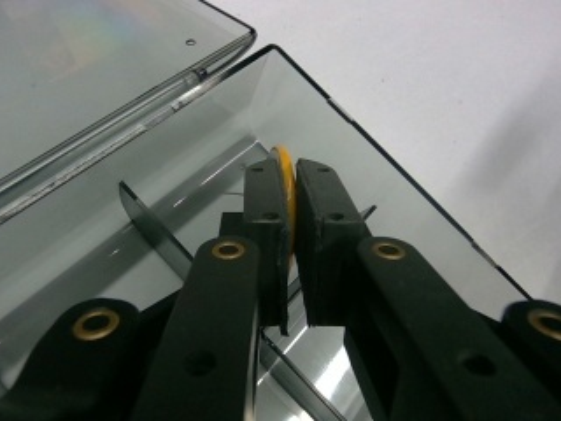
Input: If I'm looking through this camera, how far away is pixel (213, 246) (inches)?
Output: About 3.1 inches from the camera.
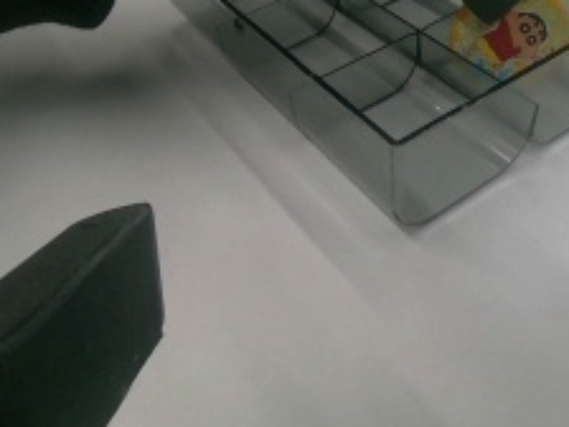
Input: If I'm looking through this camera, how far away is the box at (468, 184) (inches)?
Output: About 7.2 inches from the camera.
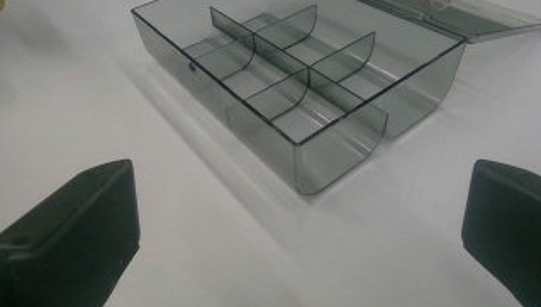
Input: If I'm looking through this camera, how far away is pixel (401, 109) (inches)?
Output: About 7.7 inches from the camera.
